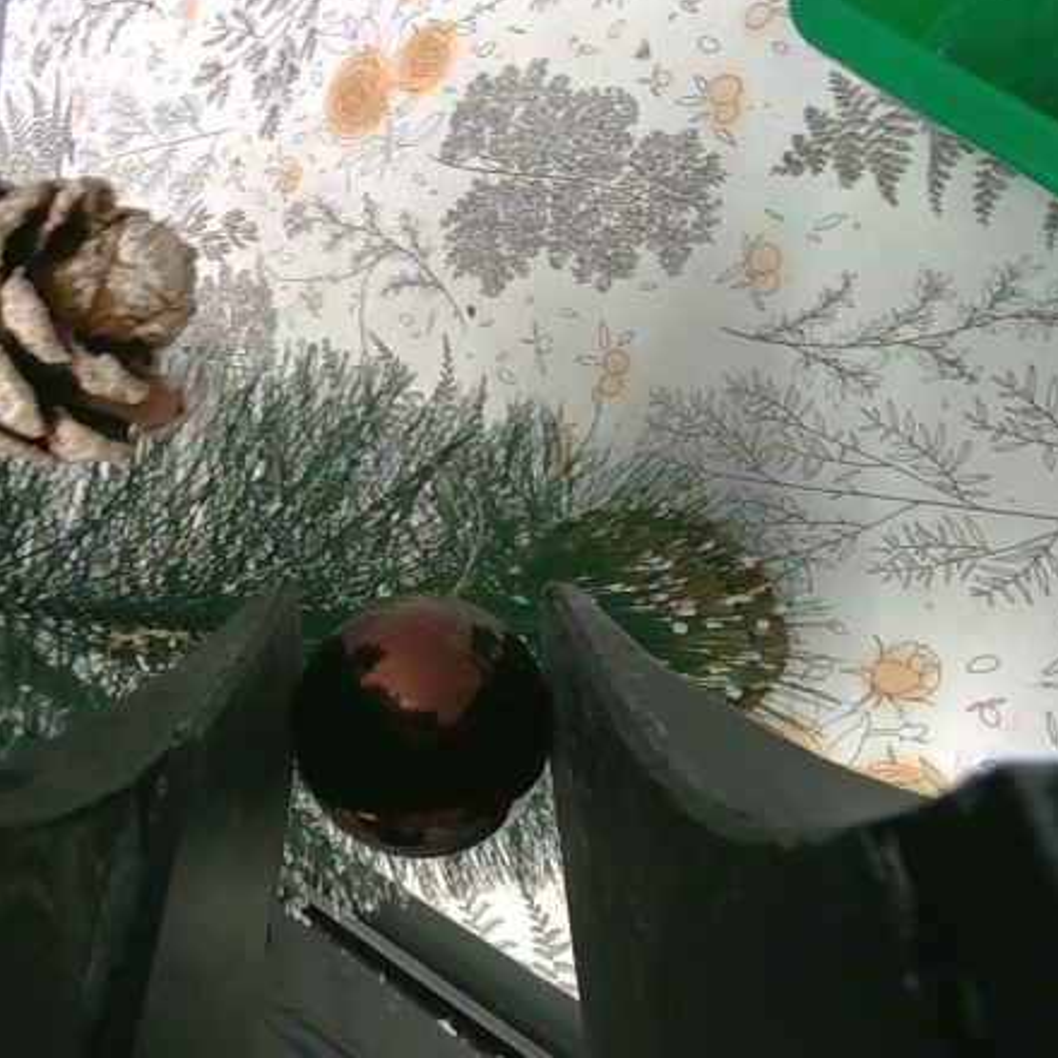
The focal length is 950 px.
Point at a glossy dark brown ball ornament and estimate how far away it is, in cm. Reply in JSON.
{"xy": [421, 715], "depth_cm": 11.6}
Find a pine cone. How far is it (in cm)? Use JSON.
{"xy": [25, 301], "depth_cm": 10.9}
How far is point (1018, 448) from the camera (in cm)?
25.4
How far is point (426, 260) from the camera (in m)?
0.40
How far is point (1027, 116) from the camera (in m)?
0.20
